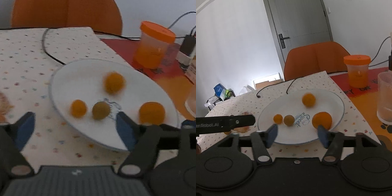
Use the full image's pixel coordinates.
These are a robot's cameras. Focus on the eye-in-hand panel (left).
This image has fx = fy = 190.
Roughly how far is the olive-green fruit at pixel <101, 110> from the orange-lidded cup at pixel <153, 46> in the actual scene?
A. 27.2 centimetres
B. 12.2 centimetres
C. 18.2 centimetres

A

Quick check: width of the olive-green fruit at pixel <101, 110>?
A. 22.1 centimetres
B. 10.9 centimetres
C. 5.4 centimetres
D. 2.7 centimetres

D

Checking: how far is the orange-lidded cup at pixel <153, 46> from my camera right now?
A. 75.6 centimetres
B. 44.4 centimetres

B

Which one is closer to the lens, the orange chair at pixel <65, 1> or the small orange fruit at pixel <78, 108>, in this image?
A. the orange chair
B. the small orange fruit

B

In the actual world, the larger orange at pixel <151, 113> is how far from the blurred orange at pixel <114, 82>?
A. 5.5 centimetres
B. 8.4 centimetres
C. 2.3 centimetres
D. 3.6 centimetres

B

